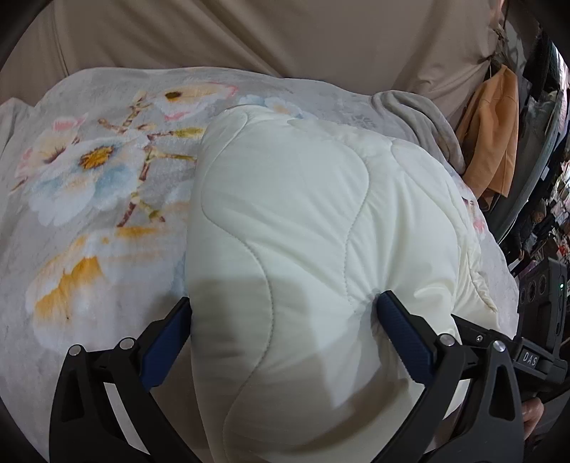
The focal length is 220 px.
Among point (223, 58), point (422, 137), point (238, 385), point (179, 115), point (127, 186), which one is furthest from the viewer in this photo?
point (422, 137)

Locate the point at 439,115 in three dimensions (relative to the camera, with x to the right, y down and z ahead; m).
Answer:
(0.453, -0.341, 0.453)

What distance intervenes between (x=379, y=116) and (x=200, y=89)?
0.44 m

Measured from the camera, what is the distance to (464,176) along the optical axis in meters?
0.52

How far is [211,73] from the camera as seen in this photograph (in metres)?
0.40

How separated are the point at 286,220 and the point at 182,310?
0.07m

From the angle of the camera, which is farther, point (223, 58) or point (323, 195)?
point (223, 58)

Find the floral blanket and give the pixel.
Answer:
[89, 199]

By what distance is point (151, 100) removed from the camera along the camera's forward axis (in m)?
0.30

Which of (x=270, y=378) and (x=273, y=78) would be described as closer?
(x=270, y=378)

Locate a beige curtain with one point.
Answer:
(249, 36)

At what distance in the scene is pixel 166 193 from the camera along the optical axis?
22.0 cm

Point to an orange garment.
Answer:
(495, 142)

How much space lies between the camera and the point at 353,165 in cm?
13.4

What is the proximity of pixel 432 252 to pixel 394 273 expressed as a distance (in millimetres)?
33

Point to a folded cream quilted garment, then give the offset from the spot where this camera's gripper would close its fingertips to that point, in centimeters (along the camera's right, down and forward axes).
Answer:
[306,249], offset (1.1, -2.6, -2.4)

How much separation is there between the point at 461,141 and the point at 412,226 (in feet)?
2.41

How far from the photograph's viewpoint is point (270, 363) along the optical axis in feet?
0.28

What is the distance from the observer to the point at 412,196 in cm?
13.2

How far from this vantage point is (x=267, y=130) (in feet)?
0.46

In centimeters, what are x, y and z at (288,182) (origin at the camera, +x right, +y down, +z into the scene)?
(0.2, -2.7, 11.8)
